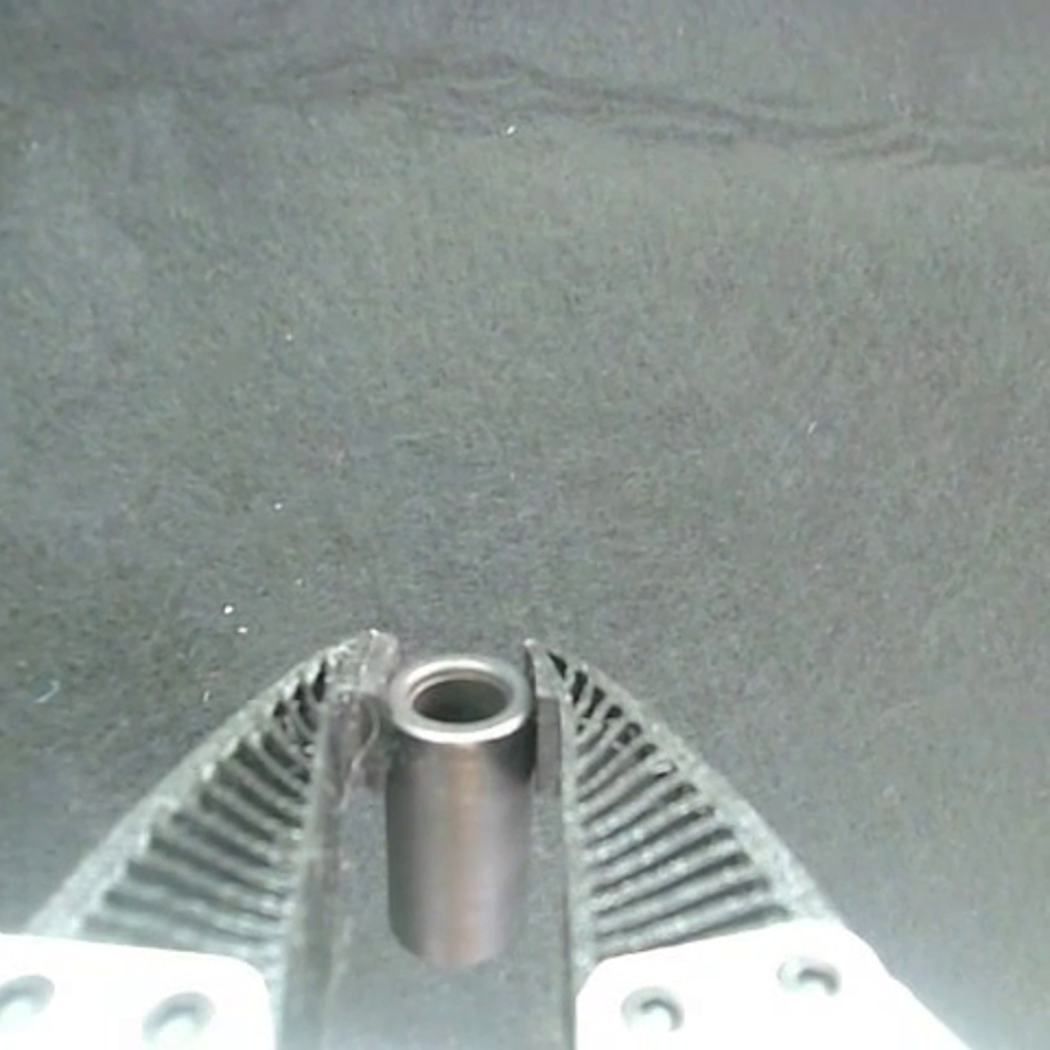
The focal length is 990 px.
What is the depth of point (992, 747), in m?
0.26
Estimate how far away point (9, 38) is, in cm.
18.8
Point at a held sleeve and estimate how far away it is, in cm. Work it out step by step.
Position in the image: (456, 823)
Opposite edges: (459, 655), (459, 967)
Size in pixels = 967 - 655 = 312 px
Actual size ≈ 3.9 cm
Distance from the camera = focal length * actual size / size in pixels = 990 * 3.9 / 312 = 12.4 cm
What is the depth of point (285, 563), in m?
0.19
